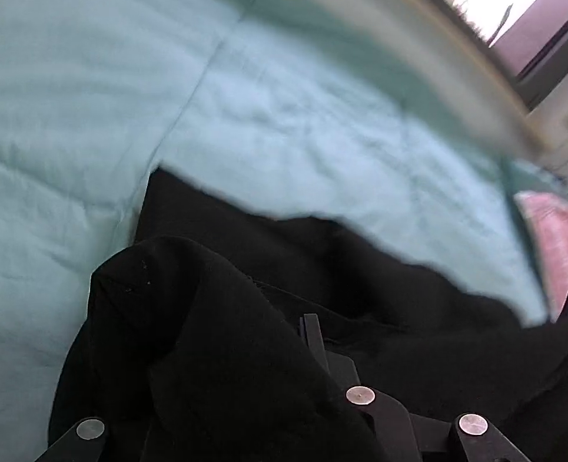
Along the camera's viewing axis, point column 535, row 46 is 34.3 inches out.
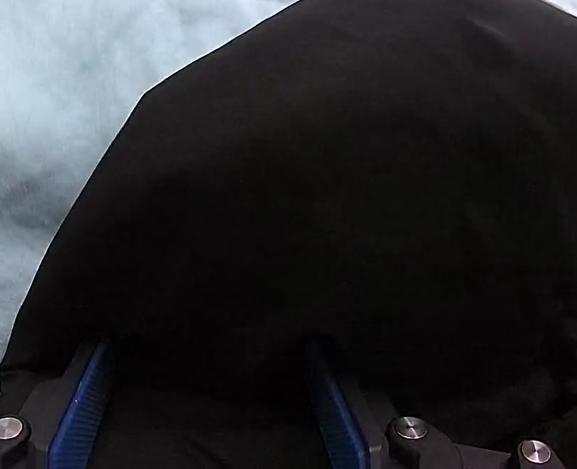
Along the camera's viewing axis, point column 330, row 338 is 4.3 inches out.
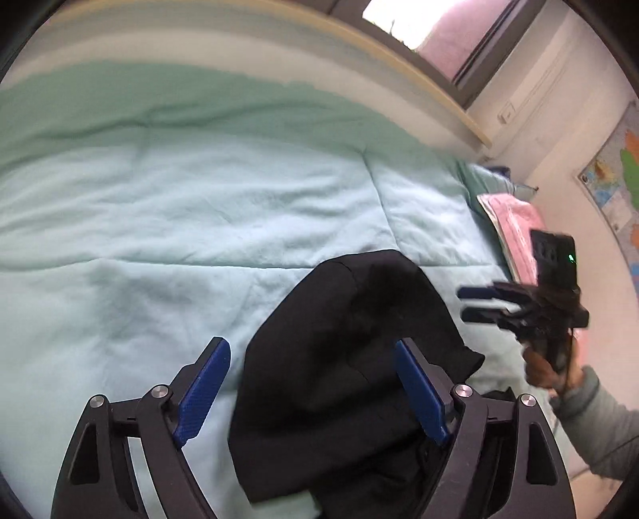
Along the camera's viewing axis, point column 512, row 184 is 22.3 inches out.
